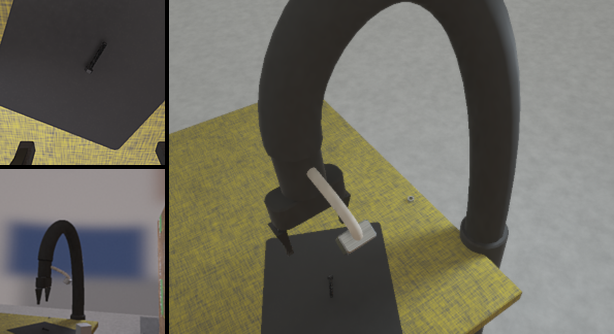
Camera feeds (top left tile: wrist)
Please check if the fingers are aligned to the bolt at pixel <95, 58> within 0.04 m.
yes
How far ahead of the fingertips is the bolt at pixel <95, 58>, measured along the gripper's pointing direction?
~111 mm
